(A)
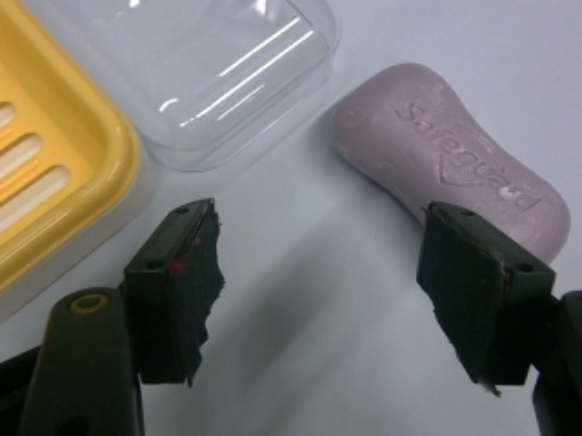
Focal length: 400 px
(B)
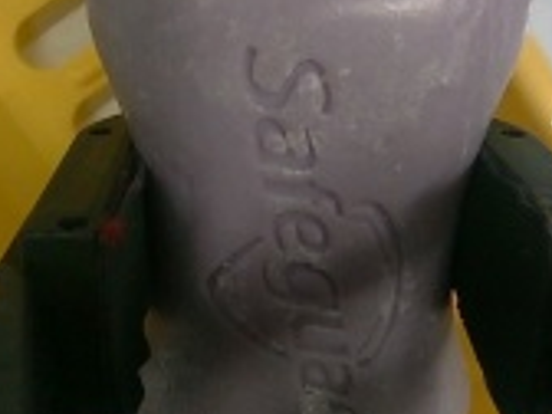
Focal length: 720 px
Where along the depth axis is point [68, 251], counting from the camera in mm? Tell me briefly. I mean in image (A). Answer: 130 mm.
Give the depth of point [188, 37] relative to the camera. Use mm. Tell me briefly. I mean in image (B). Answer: 73 mm or so.
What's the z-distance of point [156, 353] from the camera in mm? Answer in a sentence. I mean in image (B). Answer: That's 94 mm.
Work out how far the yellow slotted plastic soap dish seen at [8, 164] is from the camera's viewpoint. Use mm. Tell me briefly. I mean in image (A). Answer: Roughly 143 mm from the viewpoint.
